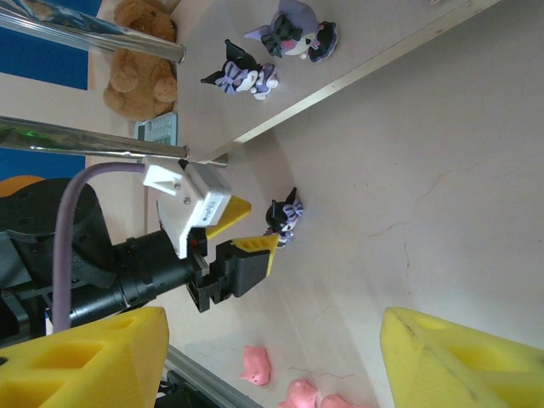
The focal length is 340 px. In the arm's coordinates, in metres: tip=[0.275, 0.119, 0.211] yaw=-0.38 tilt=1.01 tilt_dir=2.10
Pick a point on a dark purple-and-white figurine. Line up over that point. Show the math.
Dark purple-and-white figurine: pixel (282, 217)
Going straight down, the gripper lands at: (511, 271)
Gap right in the image ≈ -0.205 m
Gap up in the image ≈ 0.041 m
Image right, in the arm's axes = (cos(yaw), sin(yaw)) = (cos(-0.38), sin(-0.38)) = (0.929, -0.371)
Image up, in the arm's axes = (-sin(yaw), cos(yaw)) = (0.371, 0.929)
Move = gap right × image right + gap up × image up = -0.205 × (0.929, -0.371) + 0.041 × (0.371, 0.929) = (-0.175, 0.114) m
New position = tip + move = (0.275, 0.119) + (-0.175, 0.114) = (0.100, 0.233) m
Distance to move = √((-0.175)² + 0.114²) = 0.209 m
Lined up before moving (within 0.02 m)? 0.209 ≥ 0.02, so no
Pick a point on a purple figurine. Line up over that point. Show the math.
Purple figurine: pixel (295, 33)
Going straight down, the gripper lands at: (511, 271)
Gap right in the image ≈ -0.089 m
Gap up in the image ≈ 0.163 m
Image right, in the arm's axes = (cos(yaw), sin(yaw)) = (cos(-0.38), sin(-0.38)) = (0.929, -0.371)
Image up, in the arm's axes = (-sin(yaw), cos(yaw)) = (0.371, 0.929)
Move = gap right × image right + gap up × image up = -0.089 × (0.929, -0.371) + 0.163 × (0.371, 0.929) = (-0.022, 0.184) m
New position = tip + move = (0.275, 0.119) + (-0.022, 0.184) = (0.253, 0.303) m
Distance to move = √((-0.022)² + 0.184²) = 0.185 m
Lined up before moving (within 0.02 m)? 0.185 ≥ 0.02, so no
